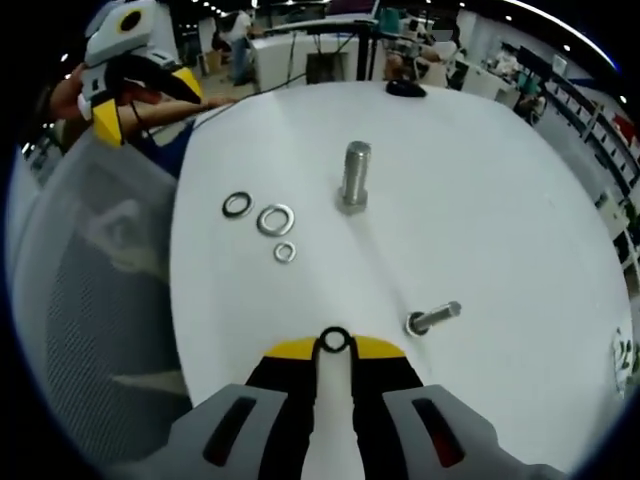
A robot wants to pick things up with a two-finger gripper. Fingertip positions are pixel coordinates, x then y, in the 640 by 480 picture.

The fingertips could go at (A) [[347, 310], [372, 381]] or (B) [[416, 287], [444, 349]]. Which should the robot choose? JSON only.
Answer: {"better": "B", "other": "misses"}

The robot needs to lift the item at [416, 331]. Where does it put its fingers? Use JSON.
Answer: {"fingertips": [[419, 341], [439, 298]]}

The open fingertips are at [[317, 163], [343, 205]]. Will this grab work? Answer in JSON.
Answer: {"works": false, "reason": "slips"}

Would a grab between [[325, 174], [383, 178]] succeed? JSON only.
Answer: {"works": true}

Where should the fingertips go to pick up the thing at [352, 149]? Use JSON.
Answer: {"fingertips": [[327, 173], [381, 177]]}

